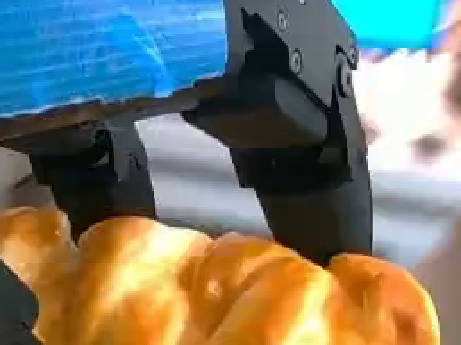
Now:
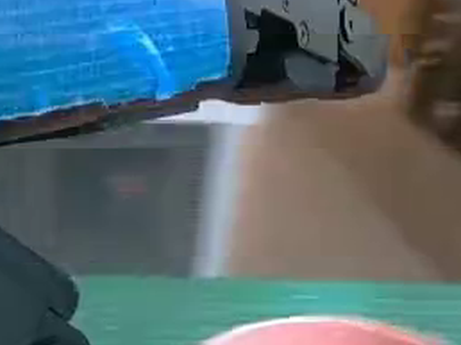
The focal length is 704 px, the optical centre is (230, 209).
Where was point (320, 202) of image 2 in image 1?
out of view
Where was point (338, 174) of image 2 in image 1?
out of view
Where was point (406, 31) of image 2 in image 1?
out of view
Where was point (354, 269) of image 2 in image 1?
out of view
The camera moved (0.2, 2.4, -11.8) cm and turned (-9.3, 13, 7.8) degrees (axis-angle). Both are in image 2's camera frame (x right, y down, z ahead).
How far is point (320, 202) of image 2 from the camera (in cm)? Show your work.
Same point in image 1: out of view, so can't triangulate
Depth ≈ 221.1 cm
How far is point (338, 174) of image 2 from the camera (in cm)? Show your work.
Same point in image 1: out of view, so can't triangulate
Depth ≈ 244.7 cm
